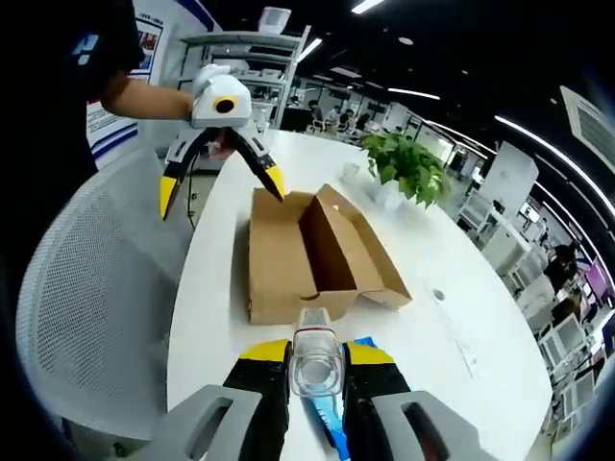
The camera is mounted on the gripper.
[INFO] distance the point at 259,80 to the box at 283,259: 218.2 cm
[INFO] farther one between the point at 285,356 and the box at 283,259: the box at 283,259
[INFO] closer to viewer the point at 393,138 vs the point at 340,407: the point at 340,407
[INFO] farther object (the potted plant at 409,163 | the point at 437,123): the point at 437,123
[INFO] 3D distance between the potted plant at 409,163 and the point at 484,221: 277.3 cm
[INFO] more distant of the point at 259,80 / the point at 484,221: the point at 484,221
